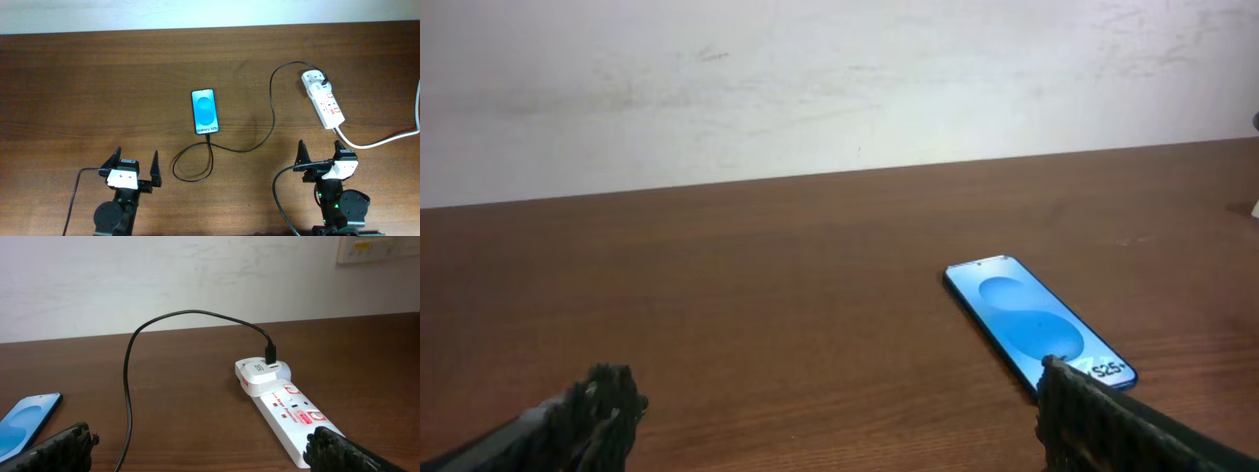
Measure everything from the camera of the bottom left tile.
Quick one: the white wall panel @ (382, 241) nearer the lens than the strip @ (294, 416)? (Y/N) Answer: N
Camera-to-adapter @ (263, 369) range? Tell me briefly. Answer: Looks like 0.326 m.
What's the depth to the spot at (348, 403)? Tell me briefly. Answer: Somewhere near 0.336 m.
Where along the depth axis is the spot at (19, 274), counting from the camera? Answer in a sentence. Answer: It's roughly 0.540 m from the lens.
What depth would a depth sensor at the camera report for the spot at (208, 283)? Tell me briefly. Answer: Close to 0.563 m.
